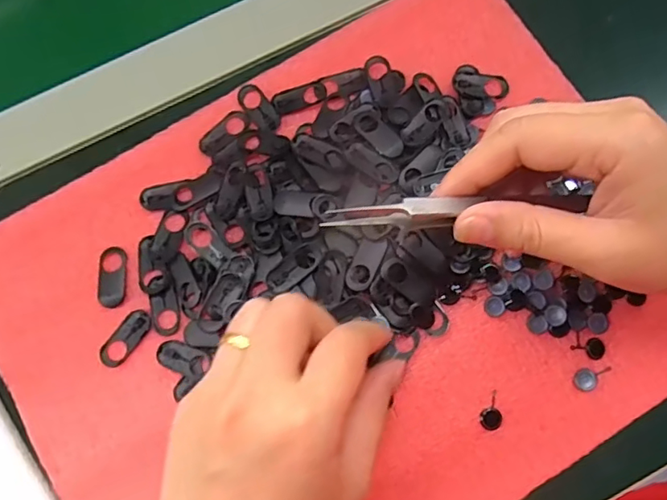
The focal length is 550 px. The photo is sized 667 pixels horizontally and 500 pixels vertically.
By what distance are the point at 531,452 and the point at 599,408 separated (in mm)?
41

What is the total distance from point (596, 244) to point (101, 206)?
0.825ft

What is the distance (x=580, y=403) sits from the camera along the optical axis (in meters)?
0.263

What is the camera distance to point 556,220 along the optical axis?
20.2cm

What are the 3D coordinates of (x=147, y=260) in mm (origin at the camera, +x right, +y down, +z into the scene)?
(-96, 6, 303)

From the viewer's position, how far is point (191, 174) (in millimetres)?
312

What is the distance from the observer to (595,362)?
26.6cm

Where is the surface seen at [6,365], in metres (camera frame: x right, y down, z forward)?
(-0.165, 0.060, 0.303)

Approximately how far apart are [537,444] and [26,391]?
10.17 inches

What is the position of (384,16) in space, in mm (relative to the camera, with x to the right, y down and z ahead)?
(31, -136, 324)

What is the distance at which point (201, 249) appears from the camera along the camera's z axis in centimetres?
29.9

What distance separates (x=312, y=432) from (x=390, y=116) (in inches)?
7.11

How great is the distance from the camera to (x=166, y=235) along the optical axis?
12.00 inches

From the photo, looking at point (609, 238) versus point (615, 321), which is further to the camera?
point (615, 321)

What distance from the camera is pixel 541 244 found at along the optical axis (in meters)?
0.203

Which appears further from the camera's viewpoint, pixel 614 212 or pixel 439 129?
pixel 439 129

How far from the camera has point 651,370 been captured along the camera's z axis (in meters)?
0.261

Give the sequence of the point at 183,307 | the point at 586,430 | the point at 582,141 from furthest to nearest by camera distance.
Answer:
1. the point at 183,307
2. the point at 586,430
3. the point at 582,141

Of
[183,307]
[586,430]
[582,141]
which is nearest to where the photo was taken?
[582,141]

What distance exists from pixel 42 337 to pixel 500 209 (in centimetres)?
24.0

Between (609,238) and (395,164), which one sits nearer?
(609,238)

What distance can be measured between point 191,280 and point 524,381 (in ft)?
0.583

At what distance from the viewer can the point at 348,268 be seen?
0.929 feet
